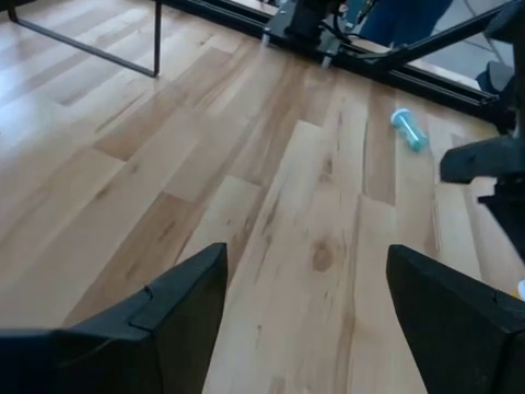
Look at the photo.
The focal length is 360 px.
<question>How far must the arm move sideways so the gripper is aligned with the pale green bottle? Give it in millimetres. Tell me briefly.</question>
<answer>Something like 161 millimeters right.</answer>
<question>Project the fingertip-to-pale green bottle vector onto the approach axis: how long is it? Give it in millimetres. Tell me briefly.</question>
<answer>393 millimeters from the fingertips.</answer>
